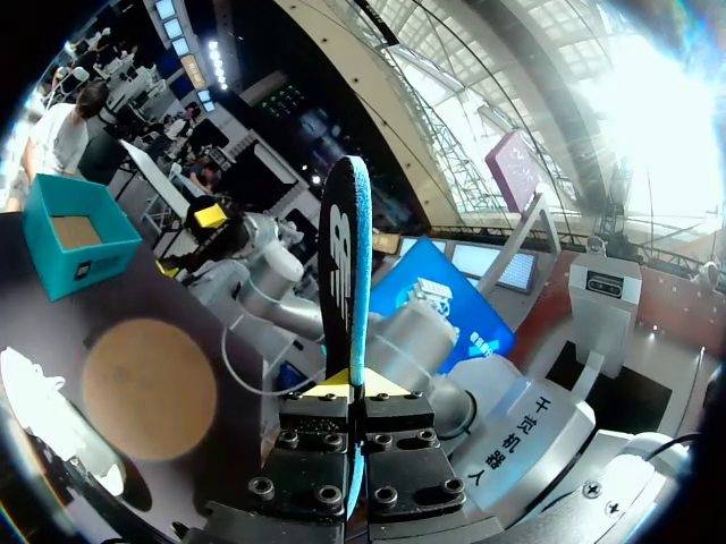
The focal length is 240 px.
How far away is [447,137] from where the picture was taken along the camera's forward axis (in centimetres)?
479.6

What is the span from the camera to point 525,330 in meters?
1.898

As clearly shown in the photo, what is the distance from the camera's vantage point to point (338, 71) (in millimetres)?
4454

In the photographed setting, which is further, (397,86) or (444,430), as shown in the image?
(397,86)

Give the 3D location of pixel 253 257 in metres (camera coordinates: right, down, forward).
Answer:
(-0.235, -0.044, 0.488)

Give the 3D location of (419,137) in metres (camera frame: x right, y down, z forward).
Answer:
(1.490, -3.589, 5.275)

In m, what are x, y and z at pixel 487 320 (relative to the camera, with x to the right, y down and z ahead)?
(0.832, 0.280, 1.412)

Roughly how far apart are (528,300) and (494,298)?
0.476 meters

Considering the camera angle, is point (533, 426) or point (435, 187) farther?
point (435, 187)

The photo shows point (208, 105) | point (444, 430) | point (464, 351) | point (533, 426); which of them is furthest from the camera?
point (208, 105)

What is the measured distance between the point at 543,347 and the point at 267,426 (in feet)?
8.117

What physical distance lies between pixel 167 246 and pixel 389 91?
5859mm

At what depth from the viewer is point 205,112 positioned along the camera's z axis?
4.488 meters

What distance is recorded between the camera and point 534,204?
73.50 inches

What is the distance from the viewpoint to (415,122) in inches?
200.25

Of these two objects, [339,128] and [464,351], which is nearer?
[464,351]

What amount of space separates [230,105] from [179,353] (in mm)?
7123

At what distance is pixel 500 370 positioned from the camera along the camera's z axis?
0.461 metres

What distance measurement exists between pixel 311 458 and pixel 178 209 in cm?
222.6

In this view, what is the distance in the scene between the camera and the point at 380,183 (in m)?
6.057

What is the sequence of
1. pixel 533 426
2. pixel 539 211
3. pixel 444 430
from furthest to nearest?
1. pixel 539 211
2. pixel 444 430
3. pixel 533 426

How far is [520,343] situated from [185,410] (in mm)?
2436

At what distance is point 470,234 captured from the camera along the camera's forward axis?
489.3 centimetres
